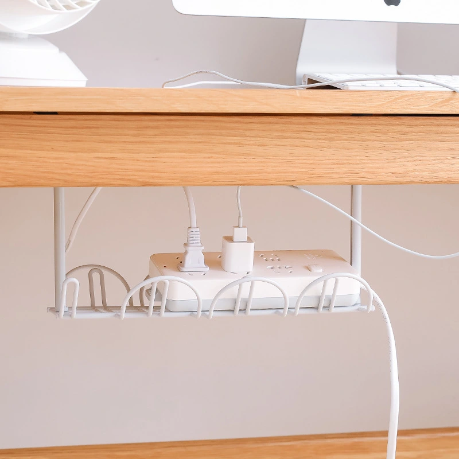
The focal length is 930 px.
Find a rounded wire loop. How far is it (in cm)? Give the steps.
Location: (164, 299)
Edges: (124, 296), (197, 290)
Size in pixels = sqrt((197 - 124)^2 + (296 - 290)^2) = 73 px
Actual size ≈ 7.1 cm
Distance = focal length * actual size / size in pixels = 930 * 7.1 / 73 = 90.5 cm
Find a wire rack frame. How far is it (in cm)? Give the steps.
Location: (163, 310)
Edges: (50, 308), (372, 296)
Size in pixels = sqrt((372 - 50)^2 + (308 - 296)^2) = 322 px
Actual size ≈ 32.3 cm
Distance = focal length * actual size / size in pixels = 930 * 32.3 / 322 = 93.3 cm
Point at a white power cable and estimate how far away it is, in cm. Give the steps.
Location: (192, 241)
Edges: (189, 186), (194, 271)
Size in pixels = sqrt((194 - 189)^2 + (271 - 186)^2) = 85 px
Actual size ≈ 8.9 cm
Distance = focal length * actual size / size in pixels = 930 * 8.9 / 85 = 97.4 cm
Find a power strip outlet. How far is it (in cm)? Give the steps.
Location: (264, 293)
Edges: (150, 276), (357, 281)
Size in pixels = sqrt((357 - 150)^2 + (281 - 276)^2) = 207 px
Actual size ≈ 21.3 cm
Distance = focal length * actual size / size in pixels = 930 * 21.3 / 207 = 95.7 cm
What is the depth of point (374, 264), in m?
1.381
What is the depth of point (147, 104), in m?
0.751
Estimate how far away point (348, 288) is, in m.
0.963
